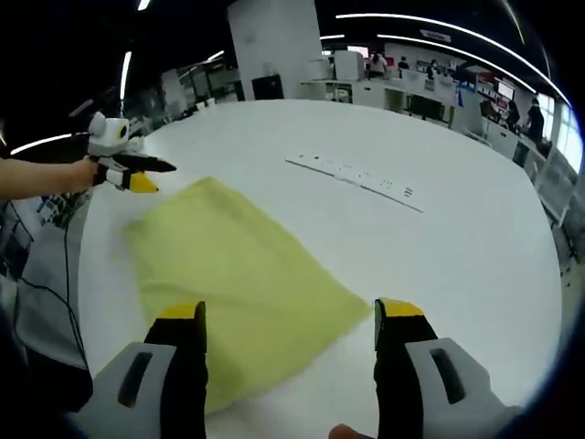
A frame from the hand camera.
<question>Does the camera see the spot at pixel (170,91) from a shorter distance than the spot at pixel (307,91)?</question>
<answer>Nope</answer>
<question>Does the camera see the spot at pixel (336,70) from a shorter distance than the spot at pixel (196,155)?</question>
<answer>Nope</answer>
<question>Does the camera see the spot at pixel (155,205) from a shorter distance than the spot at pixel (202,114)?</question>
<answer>Yep</answer>
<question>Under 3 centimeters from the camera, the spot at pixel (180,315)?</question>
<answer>Nope</answer>
